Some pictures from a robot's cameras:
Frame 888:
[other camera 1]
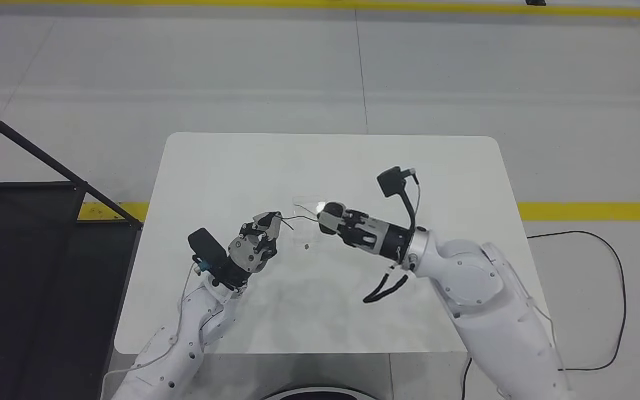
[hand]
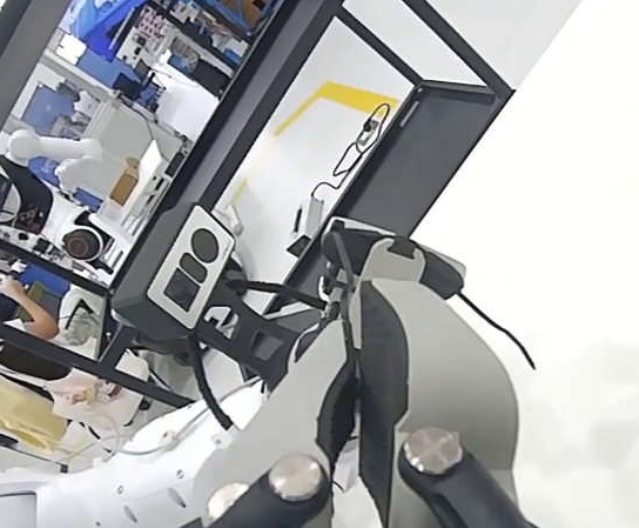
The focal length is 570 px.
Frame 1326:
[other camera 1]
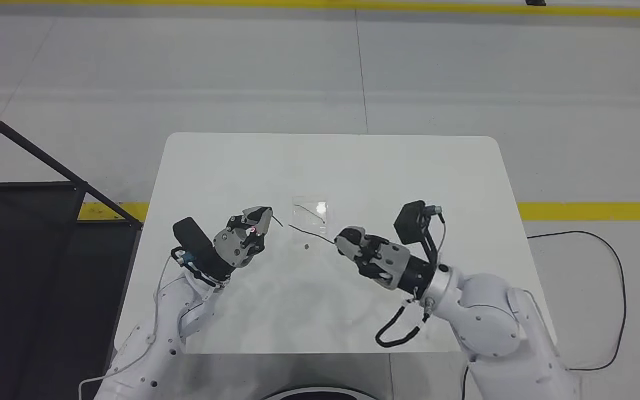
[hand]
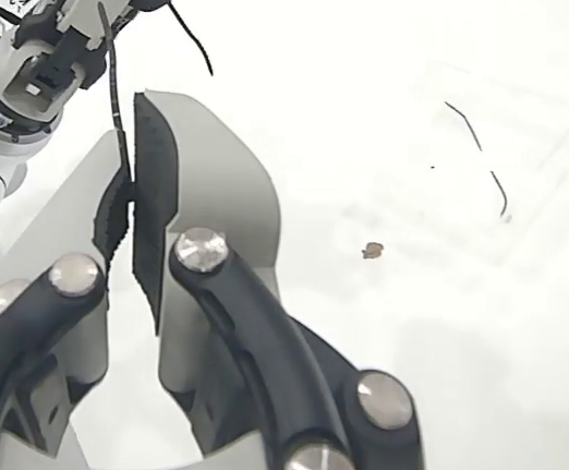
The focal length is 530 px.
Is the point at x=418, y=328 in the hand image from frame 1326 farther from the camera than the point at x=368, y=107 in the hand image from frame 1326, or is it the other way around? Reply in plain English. Of the point at x=418, y=328 in the hand image from frame 1326 and the point at x=368, y=107 in the hand image from frame 1326, the more remote from the camera is the point at x=368, y=107 in the hand image from frame 1326.
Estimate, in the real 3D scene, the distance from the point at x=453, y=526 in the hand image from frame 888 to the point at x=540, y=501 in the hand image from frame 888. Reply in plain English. Measured point to point, the point at x=453, y=526 in the hand image from frame 888 and the point at x=540, y=501 in the hand image from frame 888 are 0.325m apart.
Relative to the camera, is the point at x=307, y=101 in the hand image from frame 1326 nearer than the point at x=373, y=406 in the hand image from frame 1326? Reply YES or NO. NO.
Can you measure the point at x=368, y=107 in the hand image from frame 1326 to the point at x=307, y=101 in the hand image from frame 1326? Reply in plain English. The point at x=368, y=107 in the hand image from frame 1326 and the point at x=307, y=101 in the hand image from frame 1326 are 0.051m apart.
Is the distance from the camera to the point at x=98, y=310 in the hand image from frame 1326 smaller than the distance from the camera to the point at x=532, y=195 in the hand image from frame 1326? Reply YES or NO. YES.
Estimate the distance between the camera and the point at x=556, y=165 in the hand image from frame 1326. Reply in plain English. The point at x=556, y=165 in the hand image from frame 1326 is at a depth of 0.363m.
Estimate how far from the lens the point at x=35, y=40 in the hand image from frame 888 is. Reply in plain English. The range from the camera to the point at x=35, y=40 in the hand image from frame 888 is 0.948m.
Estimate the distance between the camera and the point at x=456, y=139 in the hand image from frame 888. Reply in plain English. Judging by eye, the point at x=456, y=139 in the hand image from frame 888 is 1.013m from the camera.
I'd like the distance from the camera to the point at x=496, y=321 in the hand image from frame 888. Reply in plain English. The point at x=496, y=321 in the hand image from frame 888 appears at a camera distance of 0.462m.
